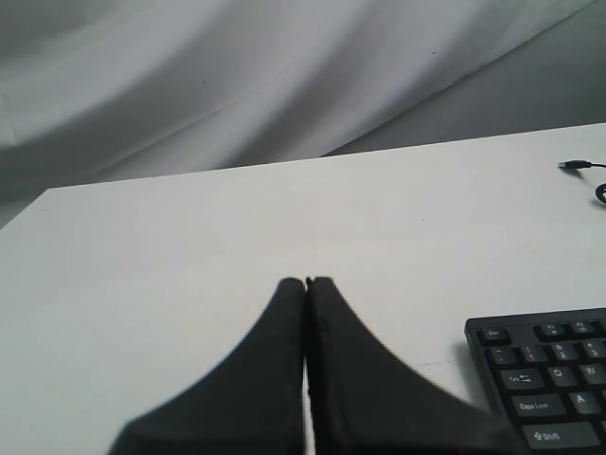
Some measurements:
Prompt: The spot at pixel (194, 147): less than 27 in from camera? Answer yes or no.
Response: no

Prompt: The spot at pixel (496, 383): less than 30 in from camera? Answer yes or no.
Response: yes

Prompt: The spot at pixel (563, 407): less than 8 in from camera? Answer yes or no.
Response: no

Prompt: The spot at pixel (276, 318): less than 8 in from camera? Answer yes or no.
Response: yes

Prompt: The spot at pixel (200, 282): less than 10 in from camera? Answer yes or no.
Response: no

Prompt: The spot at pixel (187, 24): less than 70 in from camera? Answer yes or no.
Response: yes

